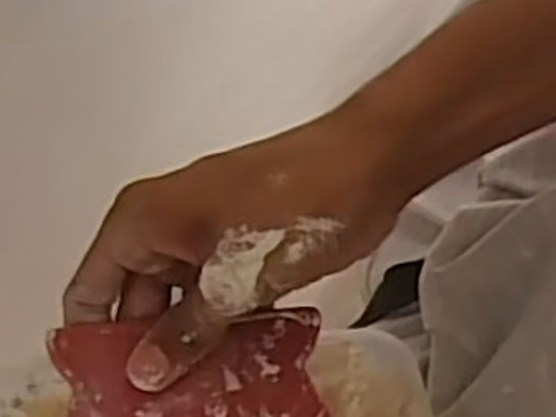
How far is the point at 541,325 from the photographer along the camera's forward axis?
1.318 ft

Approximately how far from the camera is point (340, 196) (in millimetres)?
346

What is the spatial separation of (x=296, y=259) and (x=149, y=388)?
3.07 inches

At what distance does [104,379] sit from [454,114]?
161 millimetres

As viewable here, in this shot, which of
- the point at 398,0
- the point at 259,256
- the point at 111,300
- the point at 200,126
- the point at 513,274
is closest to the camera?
the point at 259,256

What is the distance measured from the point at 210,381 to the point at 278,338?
32mm

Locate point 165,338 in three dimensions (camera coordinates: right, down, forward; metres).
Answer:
(-0.042, 0.049, 0.371)

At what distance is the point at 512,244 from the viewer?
423 millimetres

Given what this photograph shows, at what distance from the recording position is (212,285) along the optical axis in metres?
0.340

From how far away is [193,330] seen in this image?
0.365m

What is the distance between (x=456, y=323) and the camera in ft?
1.399

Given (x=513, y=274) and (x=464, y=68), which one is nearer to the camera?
(x=464, y=68)

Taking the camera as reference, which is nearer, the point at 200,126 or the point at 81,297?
the point at 81,297

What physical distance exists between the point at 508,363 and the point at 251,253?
0.130 m

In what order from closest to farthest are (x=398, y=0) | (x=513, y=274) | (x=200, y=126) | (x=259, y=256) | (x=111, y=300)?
(x=259, y=256) → (x=111, y=300) → (x=513, y=274) → (x=200, y=126) → (x=398, y=0)

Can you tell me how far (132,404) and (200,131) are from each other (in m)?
0.847

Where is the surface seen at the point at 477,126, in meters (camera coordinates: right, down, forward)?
(0.073, -0.030, 0.379)

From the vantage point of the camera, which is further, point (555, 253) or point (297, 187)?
point (555, 253)

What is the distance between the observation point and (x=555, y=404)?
0.381m

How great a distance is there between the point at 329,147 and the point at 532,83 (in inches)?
3.27

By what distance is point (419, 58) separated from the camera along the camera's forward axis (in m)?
0.367

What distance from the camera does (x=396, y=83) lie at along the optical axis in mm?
361

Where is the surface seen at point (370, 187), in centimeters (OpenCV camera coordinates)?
(3.2, -0.7, 34.9)
